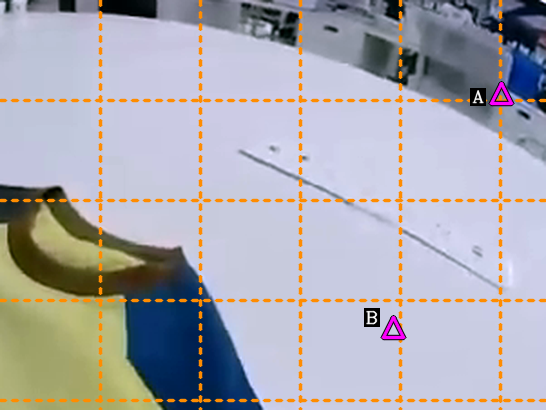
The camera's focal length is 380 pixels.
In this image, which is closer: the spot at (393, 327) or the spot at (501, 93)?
the spot at (393, 327)
